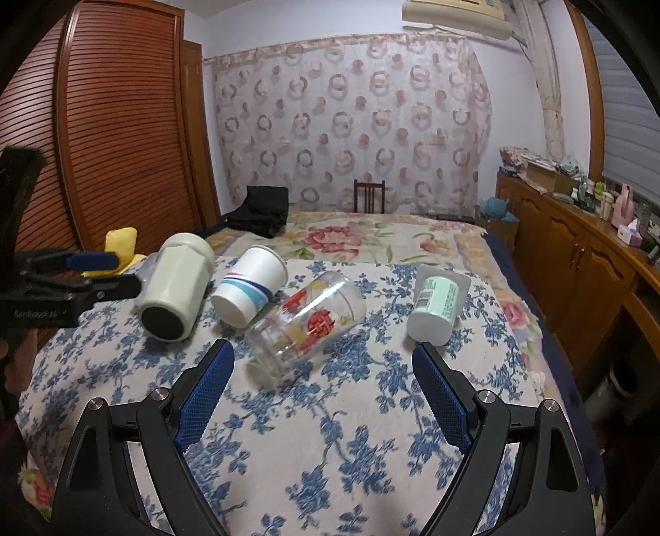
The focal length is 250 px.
<question>What depth would a depth sensor at the camera report for the striped paper cup at 250,287, in centimeters?</question>
<answer>26.5 cm</answer>
<question>What's the range from the camera to the blue-flowered bedspread at 330,445, in centimeters?</question>
<answer>15.8 cm</answer>
<question>Give an estimate of the distance between the blue-flowered bedspread at 330,445 and the striped paper cup at 250,287. Report lengths in centimeters.</question>
<answer>17.8 cm</answer>
<question>Could you check which is nearer to the camera, point 402,449 or the small green-labelled cup at 435,303?</question>
<answer>point 402,449</answer>
<question>Is the camera closer to point 442,111 than to point 385,236? True or false?</question>
<answer>false</answer>
<question>Between point 124,257 and point 230,158, which is further from where the shot was taken?</question>
<answer>point 230,158</answer>
